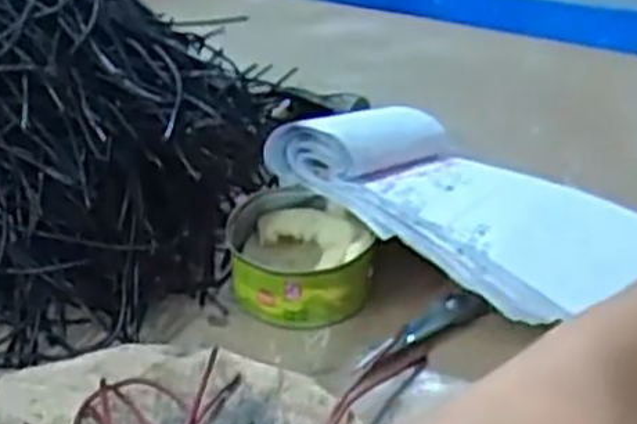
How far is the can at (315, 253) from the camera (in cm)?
51.6
